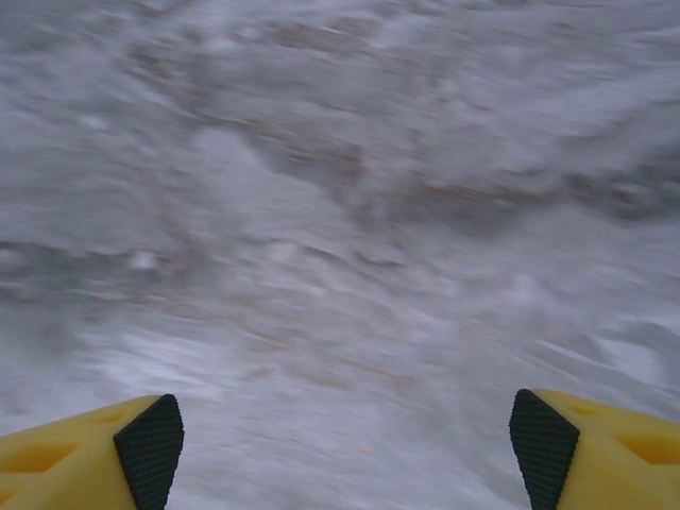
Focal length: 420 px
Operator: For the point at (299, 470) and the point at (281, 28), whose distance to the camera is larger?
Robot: the point at (281, 28)
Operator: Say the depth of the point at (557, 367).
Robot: 0.246 meters
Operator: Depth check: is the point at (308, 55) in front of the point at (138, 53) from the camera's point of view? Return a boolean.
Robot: true
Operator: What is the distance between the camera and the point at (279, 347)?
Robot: 0.300 meters
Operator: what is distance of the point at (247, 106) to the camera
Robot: 0.369 meters
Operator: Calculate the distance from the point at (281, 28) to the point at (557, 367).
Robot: 0.361 meters
